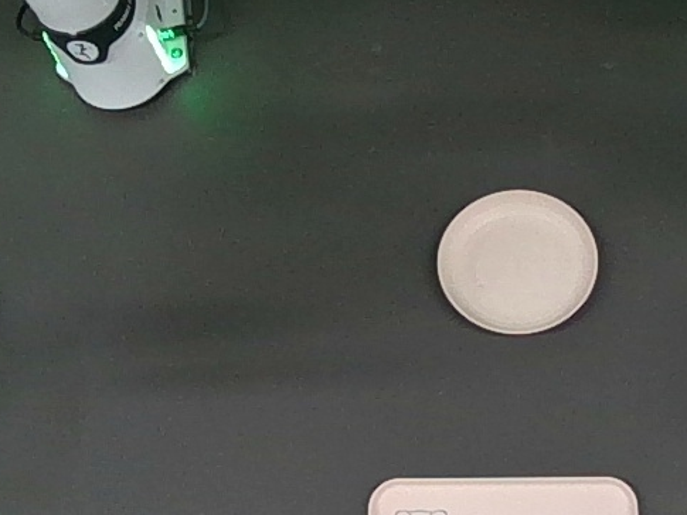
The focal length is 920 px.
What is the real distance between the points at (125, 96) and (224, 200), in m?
0.209
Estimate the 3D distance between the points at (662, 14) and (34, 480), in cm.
101.3
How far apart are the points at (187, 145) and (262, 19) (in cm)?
22.5
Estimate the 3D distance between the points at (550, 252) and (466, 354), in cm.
16.9
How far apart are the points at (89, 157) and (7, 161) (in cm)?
11.2
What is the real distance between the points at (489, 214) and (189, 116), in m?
0.441
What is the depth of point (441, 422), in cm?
109.3
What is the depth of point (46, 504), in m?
1.076
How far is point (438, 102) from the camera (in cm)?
124.0
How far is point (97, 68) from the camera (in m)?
1.201
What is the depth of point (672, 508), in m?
1.044
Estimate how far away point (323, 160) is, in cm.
122.8
